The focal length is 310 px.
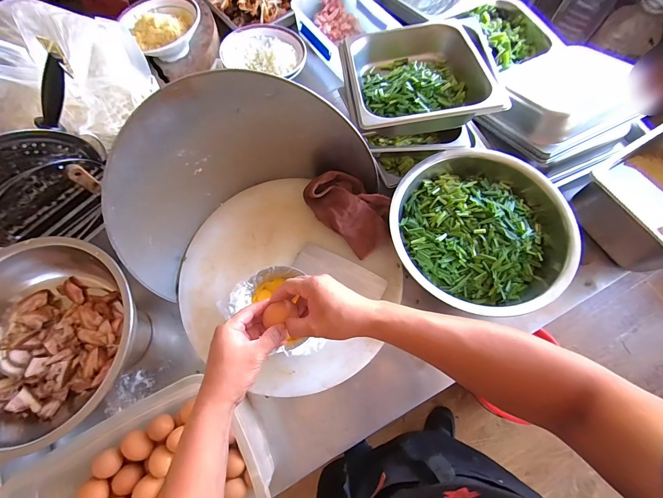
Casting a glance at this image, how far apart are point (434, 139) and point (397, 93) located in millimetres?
174

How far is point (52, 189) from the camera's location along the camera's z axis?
0.620 meters

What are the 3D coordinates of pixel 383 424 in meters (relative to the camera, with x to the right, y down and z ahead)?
(0.105, 0.355, 0.621)

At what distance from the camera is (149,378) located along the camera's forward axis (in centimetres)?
63.1

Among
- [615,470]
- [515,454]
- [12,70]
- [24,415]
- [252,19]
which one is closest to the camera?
[615,470]

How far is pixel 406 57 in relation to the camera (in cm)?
73.8

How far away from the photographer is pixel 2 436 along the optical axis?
0.494 metres

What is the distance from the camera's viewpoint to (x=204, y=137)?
0.550 metres

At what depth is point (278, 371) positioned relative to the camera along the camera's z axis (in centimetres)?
59.2

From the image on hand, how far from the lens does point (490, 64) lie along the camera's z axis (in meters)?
0.649

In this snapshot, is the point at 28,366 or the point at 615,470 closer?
the point at 615,470

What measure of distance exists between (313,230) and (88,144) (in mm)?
482

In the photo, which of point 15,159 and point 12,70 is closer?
point 15,159

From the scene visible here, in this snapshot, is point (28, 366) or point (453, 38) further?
point (453, 38)

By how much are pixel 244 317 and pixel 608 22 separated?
7.377ft

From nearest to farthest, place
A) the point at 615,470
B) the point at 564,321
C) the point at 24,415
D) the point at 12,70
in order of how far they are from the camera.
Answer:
the point at 615,470
the point at 24,415
the point at 12,70
the point at 564,321

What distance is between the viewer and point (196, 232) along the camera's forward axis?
2.293 ft

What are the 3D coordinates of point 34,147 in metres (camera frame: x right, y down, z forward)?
(-0.519, -0.177, 0.534)

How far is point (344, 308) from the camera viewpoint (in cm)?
38.0

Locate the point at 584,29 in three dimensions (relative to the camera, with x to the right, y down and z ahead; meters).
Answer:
(1.425, -1.236, 1.724)

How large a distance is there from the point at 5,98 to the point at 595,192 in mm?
1243

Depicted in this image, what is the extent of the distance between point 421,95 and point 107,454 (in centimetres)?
86.1

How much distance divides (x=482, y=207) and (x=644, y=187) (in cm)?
71.8
